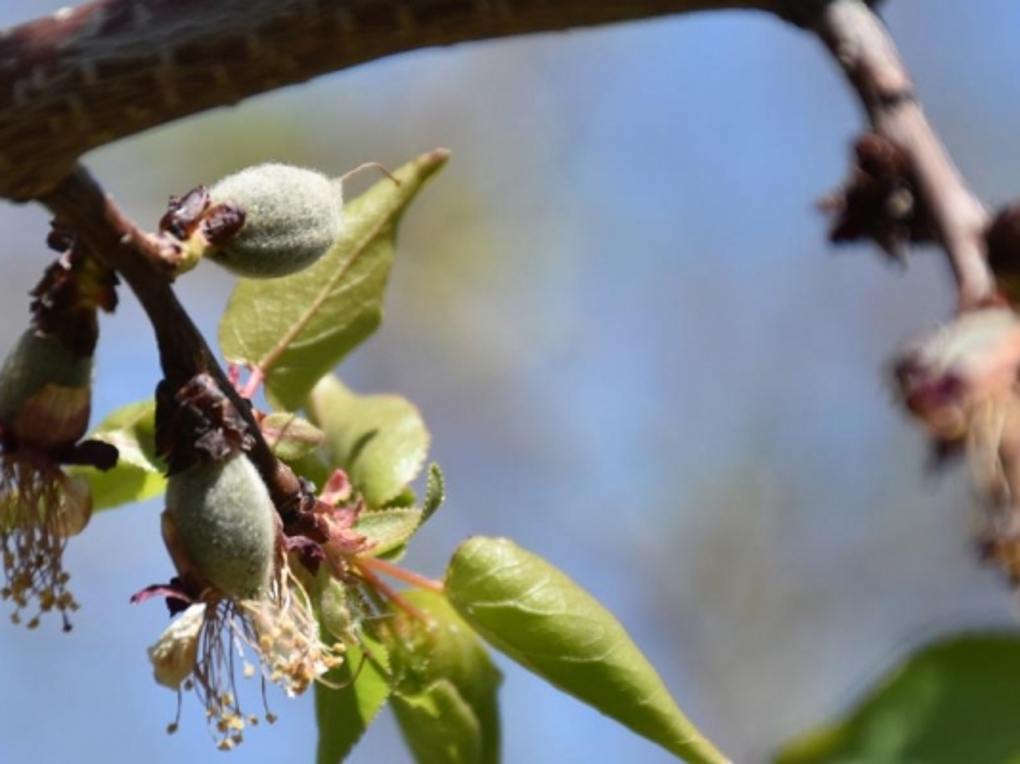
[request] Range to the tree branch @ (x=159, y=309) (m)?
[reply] Approx. 0.224 m.
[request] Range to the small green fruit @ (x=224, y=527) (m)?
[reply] Approx. 0.221 m.
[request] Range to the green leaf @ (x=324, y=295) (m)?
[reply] Approx. 0.253 m.
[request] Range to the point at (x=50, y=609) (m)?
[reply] Approx. 0.244 m.
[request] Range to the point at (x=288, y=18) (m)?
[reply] Approx. 0.214 m.
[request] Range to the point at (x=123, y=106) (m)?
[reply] Approx. 0.218 m.
